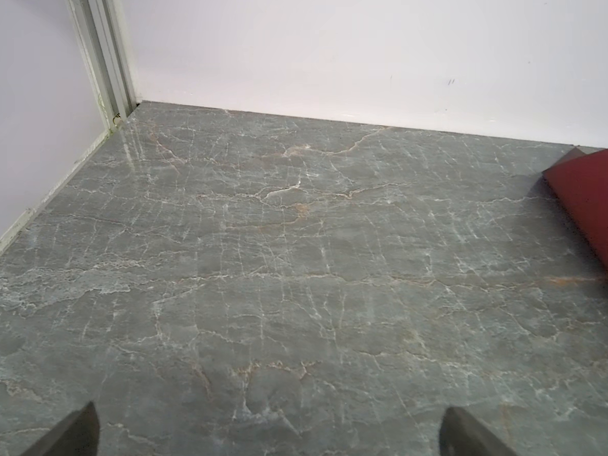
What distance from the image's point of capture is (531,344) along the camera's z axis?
23.5 cm

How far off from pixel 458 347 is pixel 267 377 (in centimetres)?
11.9

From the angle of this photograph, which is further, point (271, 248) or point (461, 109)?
point (461, 109)

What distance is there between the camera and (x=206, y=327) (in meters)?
0.22

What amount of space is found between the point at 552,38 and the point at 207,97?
0.37 metres

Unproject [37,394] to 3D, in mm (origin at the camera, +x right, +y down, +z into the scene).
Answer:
(-150, 87, 176)

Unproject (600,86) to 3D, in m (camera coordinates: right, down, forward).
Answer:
(0.302, -0.136, 0.404)

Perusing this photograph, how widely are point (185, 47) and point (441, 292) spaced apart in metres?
0.37

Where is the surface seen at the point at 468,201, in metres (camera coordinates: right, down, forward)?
(0.143, -0.022, 0.331)

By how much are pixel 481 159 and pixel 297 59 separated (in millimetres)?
221

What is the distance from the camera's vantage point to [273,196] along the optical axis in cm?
31.2

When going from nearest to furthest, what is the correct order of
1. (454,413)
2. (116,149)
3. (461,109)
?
(454,413), (116,149), (461,109)

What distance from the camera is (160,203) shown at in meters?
0.29

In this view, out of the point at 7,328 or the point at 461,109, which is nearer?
the point at 7,328

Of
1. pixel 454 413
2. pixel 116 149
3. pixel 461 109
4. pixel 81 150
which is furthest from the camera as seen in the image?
pixel 461 109

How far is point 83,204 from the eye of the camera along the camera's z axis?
280 millimetres

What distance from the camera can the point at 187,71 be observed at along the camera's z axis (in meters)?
0.42

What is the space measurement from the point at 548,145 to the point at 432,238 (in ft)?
0.70

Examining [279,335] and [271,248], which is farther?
[271,248]

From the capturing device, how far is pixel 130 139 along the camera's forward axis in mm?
356

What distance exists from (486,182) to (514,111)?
0.414 feet

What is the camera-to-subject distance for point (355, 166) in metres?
0.35

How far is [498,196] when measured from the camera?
33.9cm
